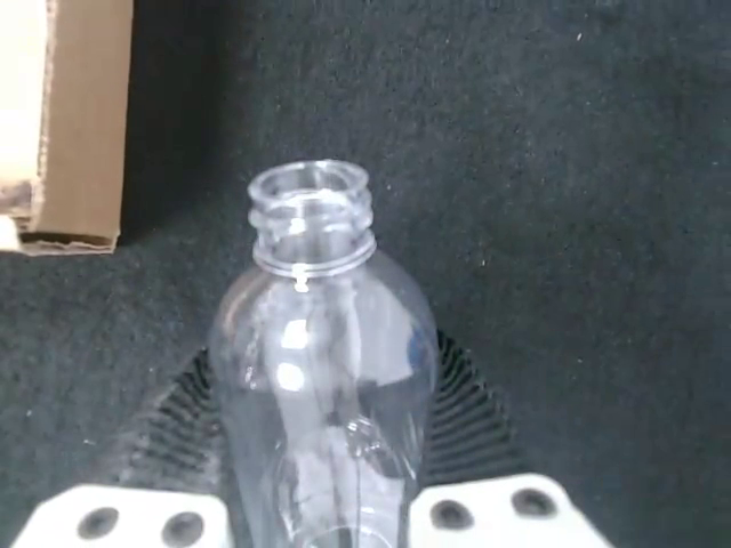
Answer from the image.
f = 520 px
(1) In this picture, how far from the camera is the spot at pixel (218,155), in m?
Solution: 0.162
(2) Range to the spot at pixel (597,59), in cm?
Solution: 16.6
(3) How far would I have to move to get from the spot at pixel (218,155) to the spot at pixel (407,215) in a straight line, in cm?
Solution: 6.2
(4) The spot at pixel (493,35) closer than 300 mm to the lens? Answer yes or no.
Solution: Yes.
